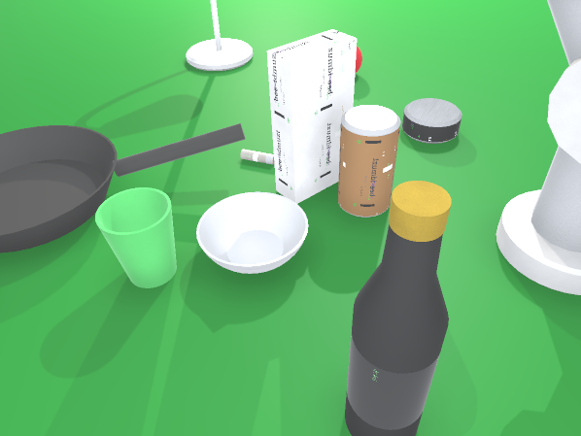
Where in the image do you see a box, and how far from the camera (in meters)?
[310, 110], 0.540 meters

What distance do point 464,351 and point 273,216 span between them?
25.5cm

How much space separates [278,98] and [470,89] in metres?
0.459

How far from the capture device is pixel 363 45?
1.008 meters

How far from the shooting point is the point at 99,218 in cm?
47.0

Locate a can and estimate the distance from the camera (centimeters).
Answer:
(367, 159), 52.7 centimeters

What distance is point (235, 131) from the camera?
61.5 centimetres

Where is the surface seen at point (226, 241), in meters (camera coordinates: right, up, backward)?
(-0.073, -0.027, -0.553)

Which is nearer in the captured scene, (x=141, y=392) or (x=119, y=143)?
(x=141, y=392)

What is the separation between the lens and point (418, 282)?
263 mm

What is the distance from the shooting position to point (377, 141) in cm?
51.1

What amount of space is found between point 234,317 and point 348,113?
0.255 metres

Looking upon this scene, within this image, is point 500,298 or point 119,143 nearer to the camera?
point 500,298

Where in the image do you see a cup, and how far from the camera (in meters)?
(144, 246), 0.463 meters

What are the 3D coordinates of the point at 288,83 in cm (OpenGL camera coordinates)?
(-0.3, 14.3, -50.5)

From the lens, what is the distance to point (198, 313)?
0.484 meters

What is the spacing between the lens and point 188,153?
62.1 cm

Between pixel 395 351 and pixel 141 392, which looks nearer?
pixel 395 351

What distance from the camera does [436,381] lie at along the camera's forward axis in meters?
0.417

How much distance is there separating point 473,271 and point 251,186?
29.9cm
